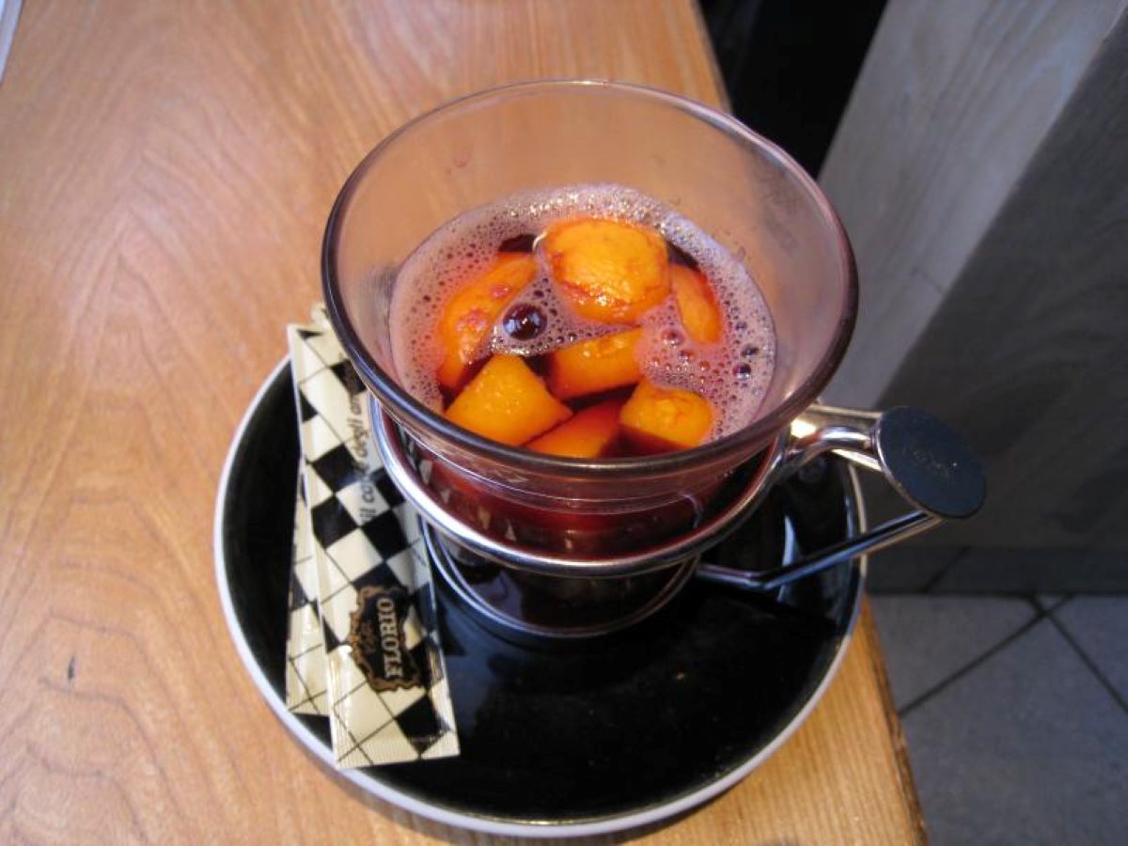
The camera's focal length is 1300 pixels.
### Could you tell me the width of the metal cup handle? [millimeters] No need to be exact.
The metal cup handle is roughly 25 mm across.

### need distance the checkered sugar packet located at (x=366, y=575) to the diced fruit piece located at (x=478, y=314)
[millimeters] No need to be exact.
The distance from the checkered sugar packet located at (x=366, y=575) to the diced fruit piece located at (x=478, y=314) is 54 mm.

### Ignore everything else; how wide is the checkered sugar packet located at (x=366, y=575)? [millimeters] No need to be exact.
Measured across, the checkered sugar packet located at (x=366, y=575) comes to 21 mm.

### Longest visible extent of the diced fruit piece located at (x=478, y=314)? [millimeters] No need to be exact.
A ruler laid along the diced fruit piece located at (x=478, y=314) would read about 27 mm.

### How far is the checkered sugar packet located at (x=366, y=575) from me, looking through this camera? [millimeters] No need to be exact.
The range from the camera to the checkered sugar packet located at (x=366, y=575) is 244 mm.

